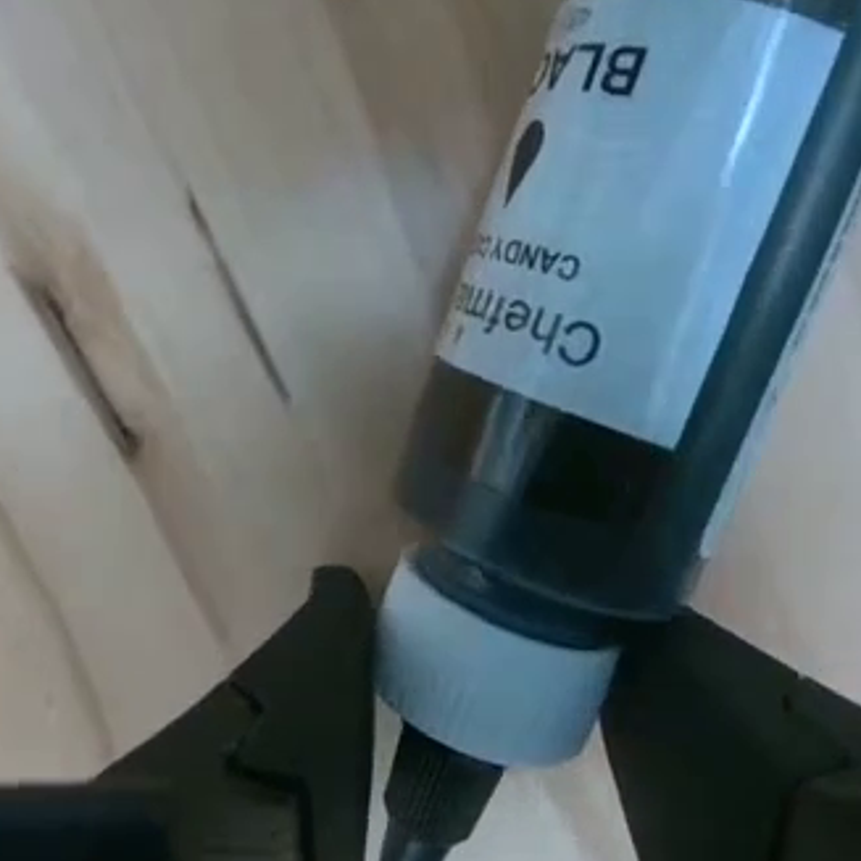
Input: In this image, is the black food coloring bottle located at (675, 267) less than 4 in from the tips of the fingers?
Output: yes
